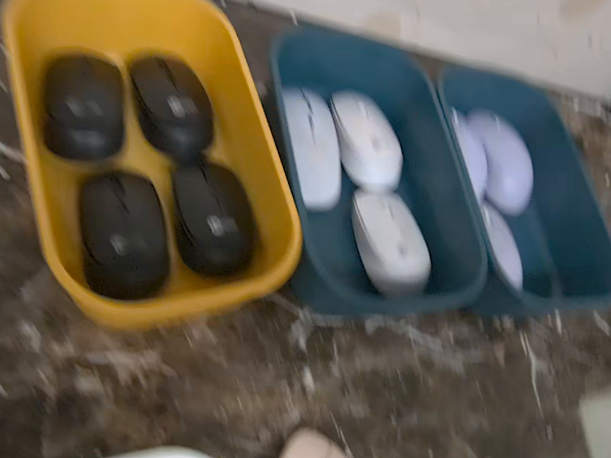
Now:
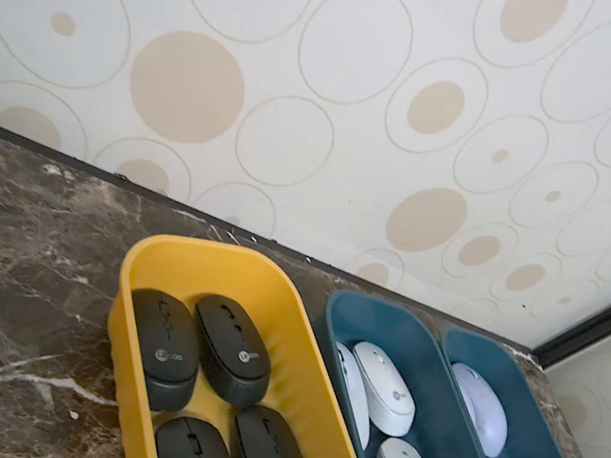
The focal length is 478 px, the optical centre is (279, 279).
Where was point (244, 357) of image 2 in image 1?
[176, 109]
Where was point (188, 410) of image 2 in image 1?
[122, 165]
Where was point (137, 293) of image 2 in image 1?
[55, 51]
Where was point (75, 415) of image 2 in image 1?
[6, 175]
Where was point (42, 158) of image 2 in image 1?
out of view
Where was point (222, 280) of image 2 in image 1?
[156, 32]
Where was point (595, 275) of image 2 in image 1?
out of view
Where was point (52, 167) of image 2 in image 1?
out of view
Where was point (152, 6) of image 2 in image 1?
out of view
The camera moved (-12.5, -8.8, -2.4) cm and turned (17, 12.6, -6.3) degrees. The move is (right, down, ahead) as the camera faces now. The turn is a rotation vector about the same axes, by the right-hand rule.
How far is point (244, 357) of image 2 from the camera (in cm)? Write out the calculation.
In image 1: (176, 109)
Lens distortion: small, but non-square pixels can throw off triangulation
Depth by eye ≈ 39.3 cm
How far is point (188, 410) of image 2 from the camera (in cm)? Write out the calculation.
In image 1: (122, 165)
Lens distortion: small, but non-square pixels can throw off triangulation
Depth by eye ≈ 36.9 cm
